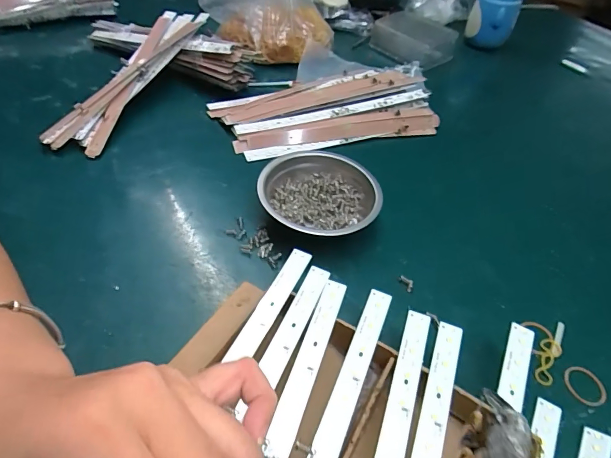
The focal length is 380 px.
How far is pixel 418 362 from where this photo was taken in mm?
284

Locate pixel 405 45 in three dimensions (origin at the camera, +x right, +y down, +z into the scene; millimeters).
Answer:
(191, -350, 731)

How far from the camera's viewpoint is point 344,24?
0.778 meters

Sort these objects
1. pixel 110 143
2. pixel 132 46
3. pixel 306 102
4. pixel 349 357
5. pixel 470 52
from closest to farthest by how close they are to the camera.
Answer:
pixel 349 357 → pixel 110 143 → pixel 306 102 → pixel 132 46 → pixel 470 52

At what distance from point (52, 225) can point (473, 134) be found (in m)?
0.568

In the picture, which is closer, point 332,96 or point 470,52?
point 332,96

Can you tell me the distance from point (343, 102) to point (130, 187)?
30.7cm

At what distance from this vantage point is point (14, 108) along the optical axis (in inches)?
19.75

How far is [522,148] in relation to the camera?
57.2 centimetres

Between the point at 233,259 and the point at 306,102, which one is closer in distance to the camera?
the point at 233,259

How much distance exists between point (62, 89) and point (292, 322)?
485 mm

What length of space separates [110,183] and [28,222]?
89mm

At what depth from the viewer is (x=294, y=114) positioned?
0.523 m

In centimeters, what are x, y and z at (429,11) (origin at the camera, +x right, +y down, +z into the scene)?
(27.1, -47.5, 83.6)

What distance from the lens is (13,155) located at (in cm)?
44.2

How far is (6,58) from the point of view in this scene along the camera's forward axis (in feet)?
2.080

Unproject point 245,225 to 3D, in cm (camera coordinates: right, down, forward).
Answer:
(-6.4, -0.3, 40.5)

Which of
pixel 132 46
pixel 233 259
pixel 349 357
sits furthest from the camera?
pixel 132 46

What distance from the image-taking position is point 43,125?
47.8 cm

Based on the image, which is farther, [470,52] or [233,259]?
[470,52]

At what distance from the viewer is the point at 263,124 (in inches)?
20.05

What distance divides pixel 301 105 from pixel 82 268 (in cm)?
34.2

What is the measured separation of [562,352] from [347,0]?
0.766 meters
